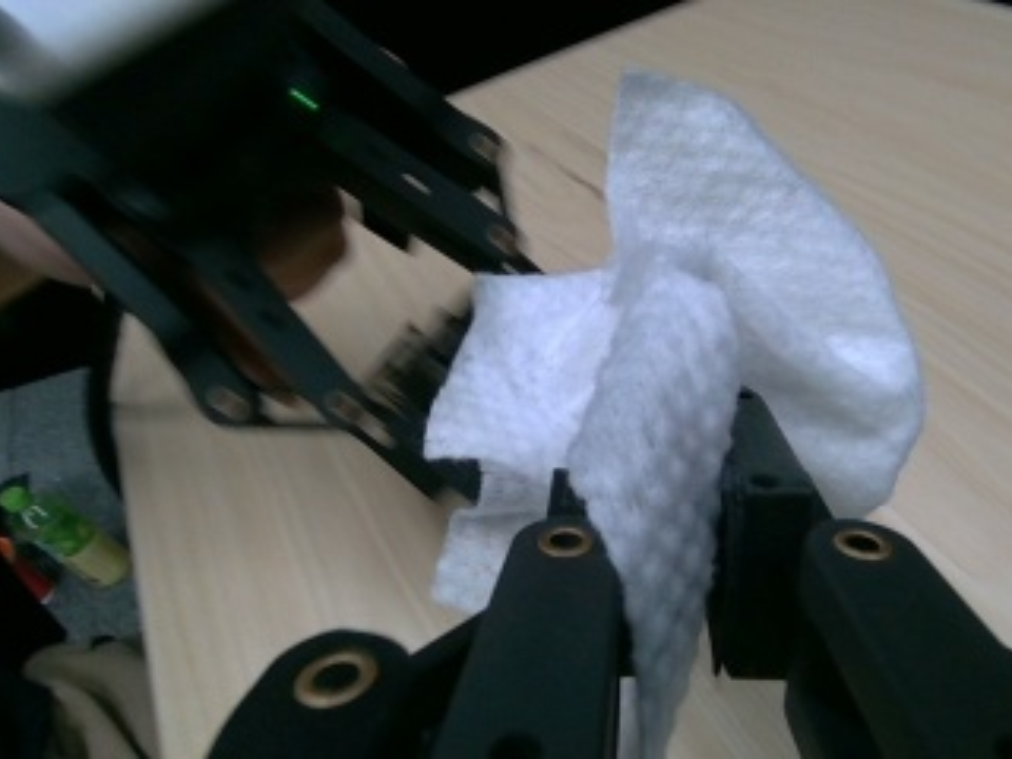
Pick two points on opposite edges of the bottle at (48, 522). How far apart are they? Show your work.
True size: about 18.6 cm
Opposite edges: (4, 494), (123, 571)
Size in pixels = sqrt((123 - 4)^2 + (571 - 494)^2) = 142 px
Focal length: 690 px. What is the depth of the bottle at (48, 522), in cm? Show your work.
Distance = focal length * true size / size in pixels = 690 * 18.6 / 142 = 90.4 cm
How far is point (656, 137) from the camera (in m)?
0.103
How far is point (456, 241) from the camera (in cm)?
16.4
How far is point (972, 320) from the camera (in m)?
0.278
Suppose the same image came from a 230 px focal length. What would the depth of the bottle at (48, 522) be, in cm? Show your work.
Distance = focal length * true size / size in pixels = 230 * 18.6 / 142 = 30.1 cm
